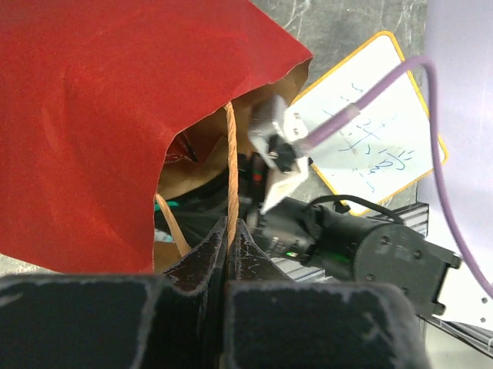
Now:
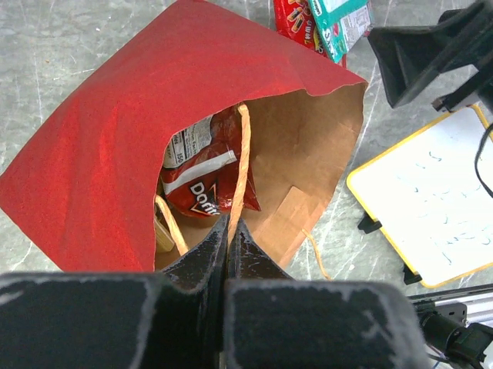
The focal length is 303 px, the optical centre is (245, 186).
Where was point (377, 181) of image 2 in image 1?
[305, 118]
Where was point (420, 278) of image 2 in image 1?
[348, 208]
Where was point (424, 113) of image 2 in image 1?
[344, 48]
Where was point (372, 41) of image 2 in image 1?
out of view
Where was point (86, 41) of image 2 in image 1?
out of view
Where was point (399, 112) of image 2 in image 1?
[321, 47]
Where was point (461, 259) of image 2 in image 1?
[382, 185]
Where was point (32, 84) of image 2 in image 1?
out of view
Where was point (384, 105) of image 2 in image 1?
[307, 40]
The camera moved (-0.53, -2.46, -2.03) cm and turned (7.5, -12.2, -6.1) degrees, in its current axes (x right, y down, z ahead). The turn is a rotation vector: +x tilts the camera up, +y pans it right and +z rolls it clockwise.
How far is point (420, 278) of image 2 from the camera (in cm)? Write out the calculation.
Same point in image 1: (348, 208)
Lens distortion: small
Without the rotation = (348, 208) rotated by (-7.5, 12.2, 6.1) degrees = (424, 269)
Parallax in y = 269 − 278 = -9 px, too small to triangulate
Depth by eye ≈ 55.6 cm
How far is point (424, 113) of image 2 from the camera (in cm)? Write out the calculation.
Same point in image 1: (344, 48)
Lens distortion: small
Without the rotation = (344, 48) rotated by (-7.5, 12.2, 6.1) degrees = (428, 97)
Parallax in y = 97 − 113 = -16 px
Pixels from centre = 97 − 186 = -89 px
Depth = (focal length × move down − pixels from centre × move ahead) ÷ parallax = (303 × (-2.46) − (-89) × (-2.03)) ÷ (-16) = (-745.38 − 180.67) ÷ (-16) = -926.05 ÷ (-16) = 57.9 cm
